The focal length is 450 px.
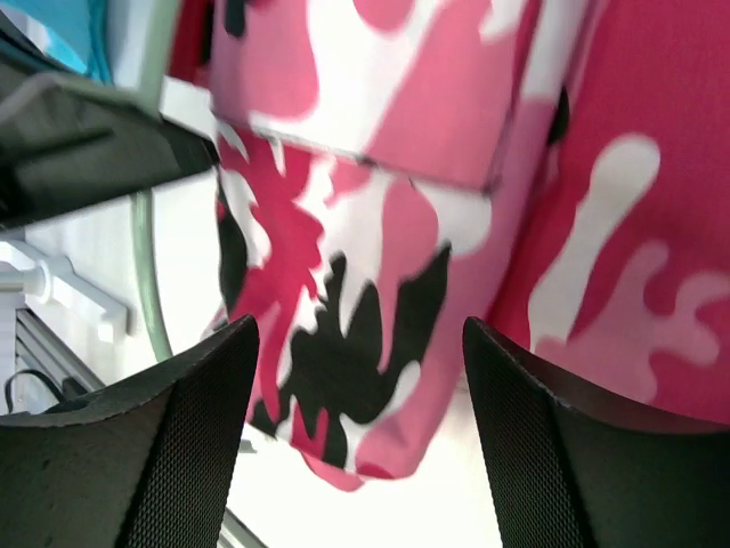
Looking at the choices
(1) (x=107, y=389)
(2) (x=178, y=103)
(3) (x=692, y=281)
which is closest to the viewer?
(1) (x=107, y=389)

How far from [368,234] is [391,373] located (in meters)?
0.060

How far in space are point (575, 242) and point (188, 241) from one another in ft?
0.990

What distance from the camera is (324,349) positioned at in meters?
0.212

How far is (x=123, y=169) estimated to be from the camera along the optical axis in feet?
0.556

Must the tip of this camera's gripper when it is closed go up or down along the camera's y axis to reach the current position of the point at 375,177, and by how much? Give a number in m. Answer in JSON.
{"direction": "up", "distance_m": 0.056}

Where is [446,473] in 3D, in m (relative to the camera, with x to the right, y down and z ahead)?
(0.041, 0.103, 0.230)

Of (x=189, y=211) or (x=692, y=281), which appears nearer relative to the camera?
(x=692, y=281)

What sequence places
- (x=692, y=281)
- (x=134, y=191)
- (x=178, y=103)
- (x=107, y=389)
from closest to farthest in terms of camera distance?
(x=107, y=389) < (x=692, y=281) < (x=134, y=191) < (x=178, y=103)

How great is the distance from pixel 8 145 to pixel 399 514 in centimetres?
25.2

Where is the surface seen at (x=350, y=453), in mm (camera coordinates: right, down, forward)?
(-7, 83, 205)

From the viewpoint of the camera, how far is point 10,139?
158mm

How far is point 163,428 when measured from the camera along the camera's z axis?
0.081 metres

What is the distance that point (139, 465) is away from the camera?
0.072m

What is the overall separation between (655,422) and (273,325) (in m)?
0.189

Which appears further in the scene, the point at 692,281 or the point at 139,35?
the point at 139,35

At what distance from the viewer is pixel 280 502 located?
0.318 meters

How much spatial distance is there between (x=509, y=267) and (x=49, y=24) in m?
0.435

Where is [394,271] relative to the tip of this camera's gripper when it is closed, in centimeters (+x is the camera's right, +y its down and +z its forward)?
(1.4, -1.9, 2.9)

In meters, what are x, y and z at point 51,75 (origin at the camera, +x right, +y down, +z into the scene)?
(-0.111, -0.070, 0.156)

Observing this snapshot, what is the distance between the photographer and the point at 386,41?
15.7 cm

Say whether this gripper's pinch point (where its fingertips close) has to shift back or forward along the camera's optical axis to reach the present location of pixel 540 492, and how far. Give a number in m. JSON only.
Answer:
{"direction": "back", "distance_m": 0.064}

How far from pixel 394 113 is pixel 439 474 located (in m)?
0.180

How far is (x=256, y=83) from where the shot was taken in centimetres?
19.3

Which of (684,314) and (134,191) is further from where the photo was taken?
(134,191)

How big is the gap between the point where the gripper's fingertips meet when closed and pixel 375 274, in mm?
39

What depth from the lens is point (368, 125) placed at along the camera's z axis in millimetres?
168
